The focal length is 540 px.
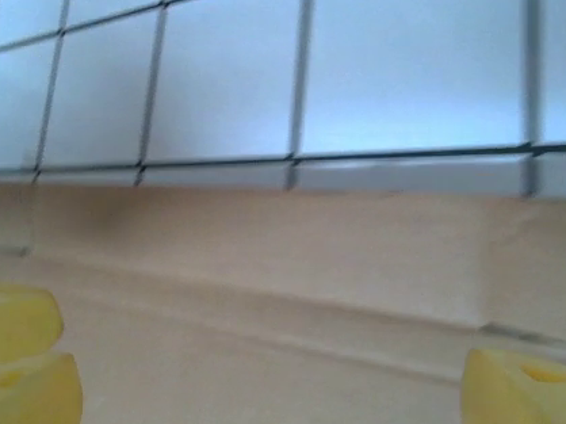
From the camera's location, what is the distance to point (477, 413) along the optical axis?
0.090 meters

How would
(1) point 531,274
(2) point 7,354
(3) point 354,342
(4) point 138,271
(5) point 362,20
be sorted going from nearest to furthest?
(2) point 7,354
(1) point 531,274
(3) point 354,342
(5) point 362,20
(4) point 138,271

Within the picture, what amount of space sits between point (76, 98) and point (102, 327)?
0.492 ft

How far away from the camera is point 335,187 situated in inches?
9.23

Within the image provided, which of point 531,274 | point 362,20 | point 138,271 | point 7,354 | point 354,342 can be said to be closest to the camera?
point 7,354

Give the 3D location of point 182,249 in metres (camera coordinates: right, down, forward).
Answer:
(-0.052, 0.019, 0.274)

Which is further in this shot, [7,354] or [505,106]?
[505,106]

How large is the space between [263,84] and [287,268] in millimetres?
92

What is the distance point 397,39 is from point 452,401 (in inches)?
5.75

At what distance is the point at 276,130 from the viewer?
0.837ft

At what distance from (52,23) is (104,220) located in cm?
16.7

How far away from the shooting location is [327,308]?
0.228 m

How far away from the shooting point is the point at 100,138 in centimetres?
32.2

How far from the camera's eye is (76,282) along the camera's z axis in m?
0.312

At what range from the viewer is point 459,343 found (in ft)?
0.653

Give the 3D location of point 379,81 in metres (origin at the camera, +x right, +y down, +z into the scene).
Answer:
(0.042, -0.056, 0.231)

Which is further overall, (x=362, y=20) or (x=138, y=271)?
(x=138, y=271)

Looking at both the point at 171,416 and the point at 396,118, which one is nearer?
the point at 396,118

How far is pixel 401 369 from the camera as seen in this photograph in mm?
208

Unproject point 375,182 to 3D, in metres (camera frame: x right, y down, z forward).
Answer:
(0.038, -0.013, 0.225)

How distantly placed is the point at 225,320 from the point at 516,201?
0.136 meters

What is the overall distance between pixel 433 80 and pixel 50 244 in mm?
247

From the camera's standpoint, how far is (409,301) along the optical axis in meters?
0.210
